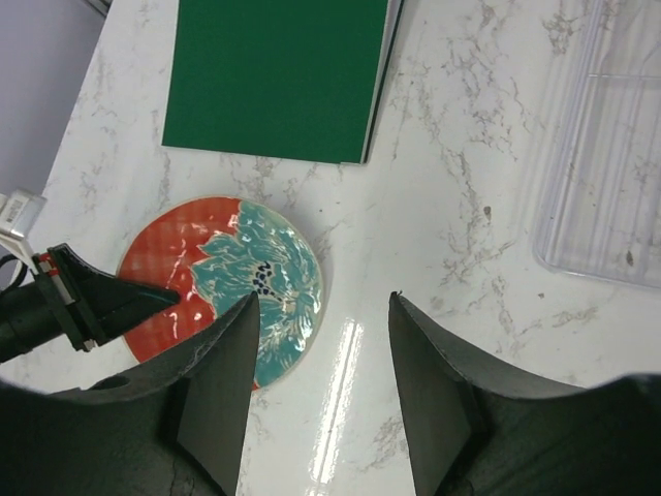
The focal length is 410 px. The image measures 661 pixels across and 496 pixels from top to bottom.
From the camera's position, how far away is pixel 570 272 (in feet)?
1.23

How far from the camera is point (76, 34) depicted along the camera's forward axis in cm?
73.5

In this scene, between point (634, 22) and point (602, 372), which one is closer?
point (602, 372)

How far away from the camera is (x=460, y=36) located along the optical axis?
0.47 meters

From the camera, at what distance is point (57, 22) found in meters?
0.70

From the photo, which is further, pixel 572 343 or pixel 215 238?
pixel 215 238

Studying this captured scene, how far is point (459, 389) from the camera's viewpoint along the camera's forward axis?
0.07 m

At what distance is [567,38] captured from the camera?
16.63 inches

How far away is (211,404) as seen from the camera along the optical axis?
8.8 cm

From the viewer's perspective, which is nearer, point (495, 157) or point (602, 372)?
point (602, 372)

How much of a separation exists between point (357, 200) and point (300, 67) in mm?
187

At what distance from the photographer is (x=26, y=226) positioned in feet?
1.12

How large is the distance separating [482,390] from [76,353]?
0.65m

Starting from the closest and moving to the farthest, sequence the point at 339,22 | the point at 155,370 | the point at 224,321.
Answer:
the point at 155,370
the point at 224,321
the point at 339,22

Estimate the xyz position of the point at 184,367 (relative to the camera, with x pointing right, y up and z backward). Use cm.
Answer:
(-3.0, -2.5, -8.4)

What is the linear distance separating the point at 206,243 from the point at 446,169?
0.921 ft

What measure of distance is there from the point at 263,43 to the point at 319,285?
0.33 m

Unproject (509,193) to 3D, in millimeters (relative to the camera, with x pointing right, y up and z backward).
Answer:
(184, 56, -409)

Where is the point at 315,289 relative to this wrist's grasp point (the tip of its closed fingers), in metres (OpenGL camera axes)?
(-0.012, -0.023, -0.283)

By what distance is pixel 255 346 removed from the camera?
14.1 cm

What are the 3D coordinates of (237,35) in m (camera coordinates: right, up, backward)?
(-0.122, 0.283, -0.533)

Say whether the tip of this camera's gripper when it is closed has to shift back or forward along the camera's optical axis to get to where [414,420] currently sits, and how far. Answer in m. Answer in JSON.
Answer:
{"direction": "back", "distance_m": 0.042}

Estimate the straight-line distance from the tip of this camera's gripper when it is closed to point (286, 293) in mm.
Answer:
300

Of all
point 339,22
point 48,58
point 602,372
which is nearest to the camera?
point 602,372

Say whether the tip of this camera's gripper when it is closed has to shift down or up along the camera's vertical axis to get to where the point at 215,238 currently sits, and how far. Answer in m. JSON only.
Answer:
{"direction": "up", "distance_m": 0.033}

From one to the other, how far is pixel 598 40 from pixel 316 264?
0.37 meters

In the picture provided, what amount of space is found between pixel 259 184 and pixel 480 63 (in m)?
0.30
